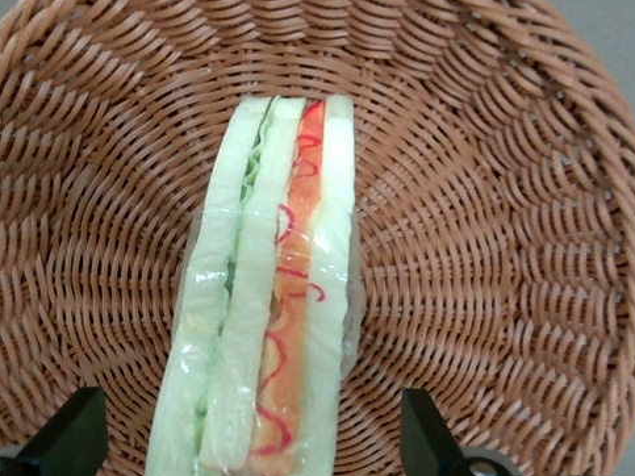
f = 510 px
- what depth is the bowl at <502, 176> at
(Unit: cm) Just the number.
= 22.4
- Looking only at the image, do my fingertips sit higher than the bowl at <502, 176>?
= No.
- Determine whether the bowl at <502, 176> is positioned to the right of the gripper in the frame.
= Yes.
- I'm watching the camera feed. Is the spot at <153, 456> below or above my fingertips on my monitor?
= Below.
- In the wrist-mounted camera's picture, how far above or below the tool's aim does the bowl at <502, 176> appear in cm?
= up: 6.7
